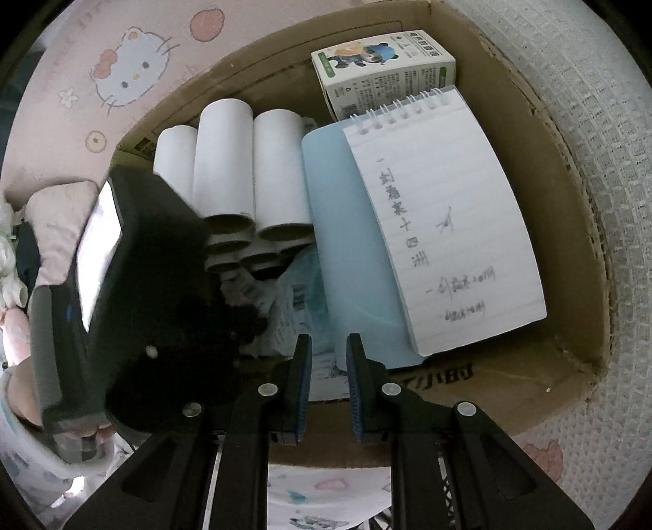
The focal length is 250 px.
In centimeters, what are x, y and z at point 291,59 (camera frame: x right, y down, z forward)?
(-2.4, -15.6, 13.2)

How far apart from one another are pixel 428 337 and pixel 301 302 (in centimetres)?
11.5

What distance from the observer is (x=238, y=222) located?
0.169 meters

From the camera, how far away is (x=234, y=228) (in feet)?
0.569

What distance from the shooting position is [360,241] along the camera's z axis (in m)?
0.142

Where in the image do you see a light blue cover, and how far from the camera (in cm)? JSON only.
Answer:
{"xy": [347, 244], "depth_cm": 14.6}

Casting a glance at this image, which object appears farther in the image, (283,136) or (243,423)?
(283,136)

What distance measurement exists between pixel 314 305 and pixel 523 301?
15.3 cm

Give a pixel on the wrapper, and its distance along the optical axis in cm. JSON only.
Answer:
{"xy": [294, 301], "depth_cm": 21.0}

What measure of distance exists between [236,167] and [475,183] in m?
0.149

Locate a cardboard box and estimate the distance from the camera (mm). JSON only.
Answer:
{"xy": [509, 386], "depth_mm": 88}

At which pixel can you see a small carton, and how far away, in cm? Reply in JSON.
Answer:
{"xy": [382, 70], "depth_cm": 10.9}

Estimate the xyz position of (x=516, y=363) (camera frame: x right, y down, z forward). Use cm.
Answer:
(10.4, 4.9, 10.0)

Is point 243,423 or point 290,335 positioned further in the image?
point 290,335

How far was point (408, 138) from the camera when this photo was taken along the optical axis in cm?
11.9

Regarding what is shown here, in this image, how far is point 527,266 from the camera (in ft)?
0.318

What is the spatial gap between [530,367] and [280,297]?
19.4cm

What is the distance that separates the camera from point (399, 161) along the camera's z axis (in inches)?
4.81

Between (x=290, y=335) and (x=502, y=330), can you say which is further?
(x=290, y=335)

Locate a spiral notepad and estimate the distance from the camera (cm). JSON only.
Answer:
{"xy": [439, 219], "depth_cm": 11.5}

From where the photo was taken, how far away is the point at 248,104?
0.168 meters

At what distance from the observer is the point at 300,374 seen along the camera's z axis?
0.091 metres
